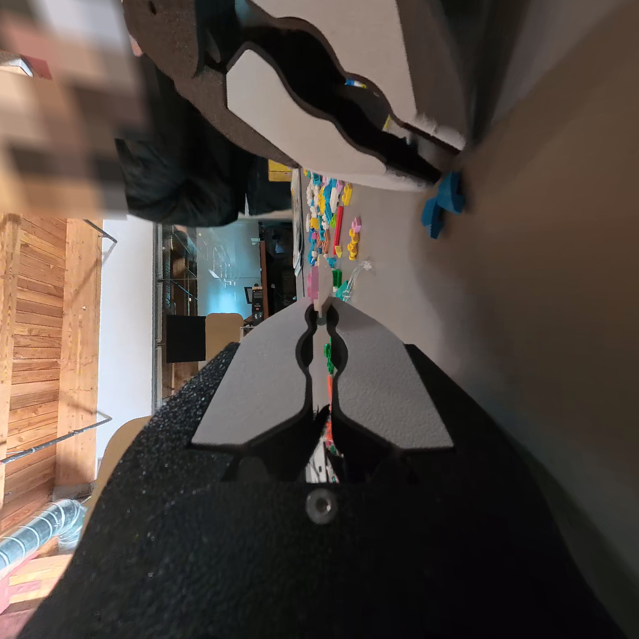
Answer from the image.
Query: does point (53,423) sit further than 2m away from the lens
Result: yes
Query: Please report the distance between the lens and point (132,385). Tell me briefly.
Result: It's 3.6m away.
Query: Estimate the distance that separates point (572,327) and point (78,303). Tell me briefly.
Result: Roughly 4.7m in a straight line.
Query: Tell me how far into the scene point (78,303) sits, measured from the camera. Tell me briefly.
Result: It's about 3.5m away.
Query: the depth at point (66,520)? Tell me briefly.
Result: Its depth is about 2.3m.
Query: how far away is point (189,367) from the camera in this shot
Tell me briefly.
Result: Estimated at 4.0m.
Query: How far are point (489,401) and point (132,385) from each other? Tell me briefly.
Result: Roughly 4.4m in a straight line.
